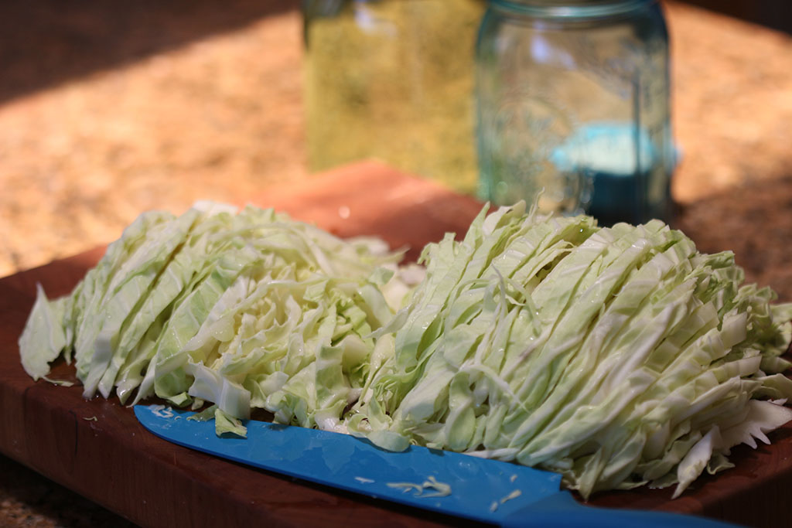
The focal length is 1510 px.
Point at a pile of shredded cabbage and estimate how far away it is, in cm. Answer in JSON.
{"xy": [225, 316], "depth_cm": 60.8}
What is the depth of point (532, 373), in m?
0.552
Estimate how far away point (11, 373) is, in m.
0.634
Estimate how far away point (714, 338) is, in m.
0.559
